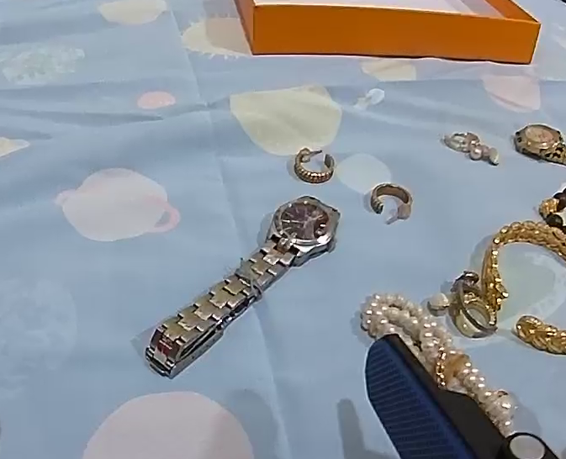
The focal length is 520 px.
Estimate the true distance between pixel (x=494, y=57) and pixel (x=550, y=217). Use cm.
15.8 cm.
Estimate the true distance between pixel (x=537, y=382) and pixel (x=556, y=442). Use cm.
2.3 cm.
Estimate the true distance between pixel (x=307, y=116) and pixel (x=436, y=31). Use cm.
12.6 cm.
